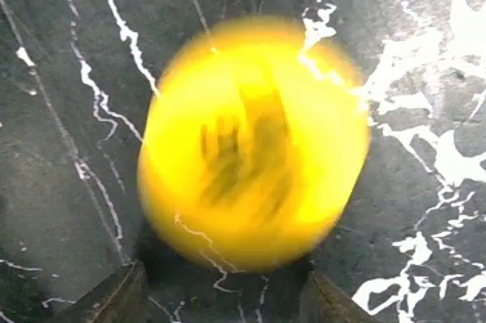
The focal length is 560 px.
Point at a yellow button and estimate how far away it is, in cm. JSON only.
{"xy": [255, 135], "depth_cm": 12.4}
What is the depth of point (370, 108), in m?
0.126
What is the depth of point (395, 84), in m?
0.123
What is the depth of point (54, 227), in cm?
14.5
